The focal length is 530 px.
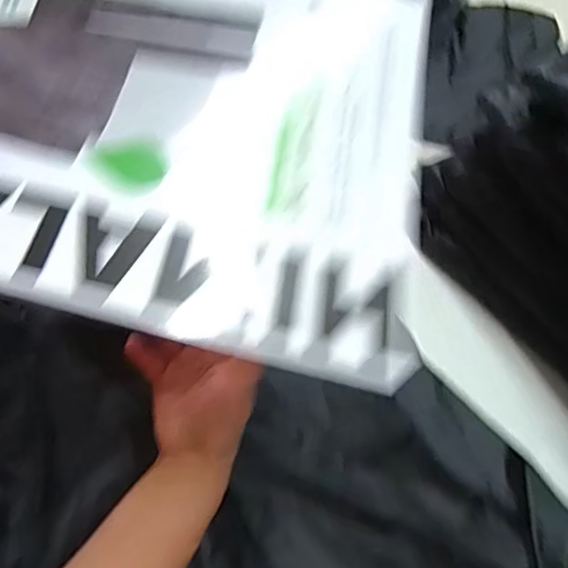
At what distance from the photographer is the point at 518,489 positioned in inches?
16.94

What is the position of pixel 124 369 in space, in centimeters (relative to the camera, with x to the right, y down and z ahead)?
(-14.3, 7.4, 47.2)

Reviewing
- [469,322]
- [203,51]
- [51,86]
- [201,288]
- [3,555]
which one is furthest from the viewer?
[469,322]

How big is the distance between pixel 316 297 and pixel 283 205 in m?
0.05

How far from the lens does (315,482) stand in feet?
1.41

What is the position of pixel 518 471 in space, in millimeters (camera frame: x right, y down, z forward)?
(158, 126, 438)

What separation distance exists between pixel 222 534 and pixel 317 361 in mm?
255

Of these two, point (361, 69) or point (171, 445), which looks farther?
point (171, 445)

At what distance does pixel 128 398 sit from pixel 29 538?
0.400 feet

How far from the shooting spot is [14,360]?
44.6 cm

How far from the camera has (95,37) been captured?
0.27m

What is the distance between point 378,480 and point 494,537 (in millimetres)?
74

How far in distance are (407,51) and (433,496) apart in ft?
0.98

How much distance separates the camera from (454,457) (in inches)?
16.85

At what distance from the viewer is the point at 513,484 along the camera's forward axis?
0.43 meters

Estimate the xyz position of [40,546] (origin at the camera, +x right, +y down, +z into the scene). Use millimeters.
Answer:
(-177, 186, 392)

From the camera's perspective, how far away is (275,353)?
0.731 ft

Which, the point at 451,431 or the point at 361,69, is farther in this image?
the point at 451,431

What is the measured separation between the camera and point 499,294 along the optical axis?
53.9cm

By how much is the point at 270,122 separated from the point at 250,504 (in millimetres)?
291

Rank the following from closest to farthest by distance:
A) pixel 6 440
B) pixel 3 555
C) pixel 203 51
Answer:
pixel 203 51 → pixel 3 555 → pixel 6 440

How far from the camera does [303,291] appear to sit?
23.3cm

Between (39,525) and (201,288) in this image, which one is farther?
(39,525)
